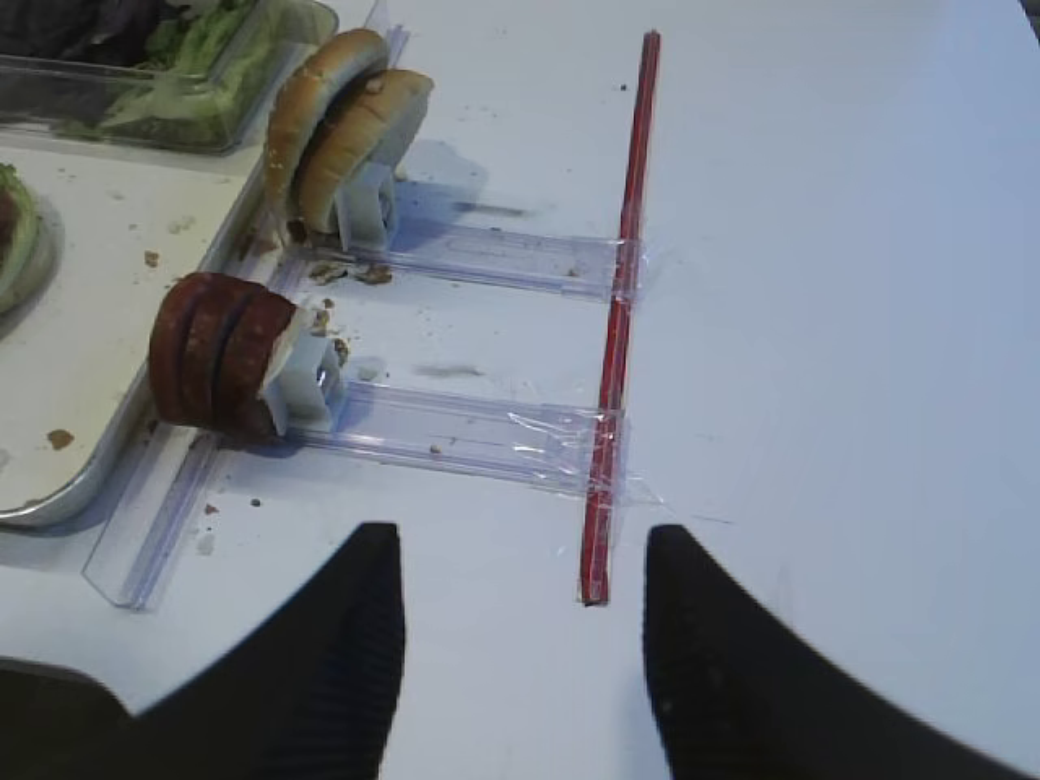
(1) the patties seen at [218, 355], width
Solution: Probably around 4.7 centimeters.
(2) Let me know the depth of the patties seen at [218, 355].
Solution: 29.3 centimeters, roughly.
